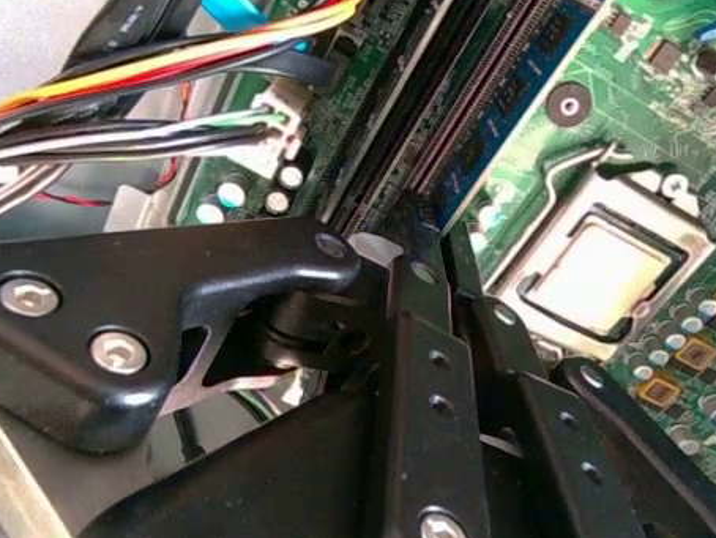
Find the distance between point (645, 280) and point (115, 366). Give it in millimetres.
Roughly 161 millimetres.
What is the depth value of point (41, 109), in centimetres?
Looks like 12.1 centimetres.
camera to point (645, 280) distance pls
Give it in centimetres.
It's 18.5 centimetres away.
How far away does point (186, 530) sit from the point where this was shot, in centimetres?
6.2 centimetres.
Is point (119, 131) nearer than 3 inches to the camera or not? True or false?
false
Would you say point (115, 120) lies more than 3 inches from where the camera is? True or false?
true
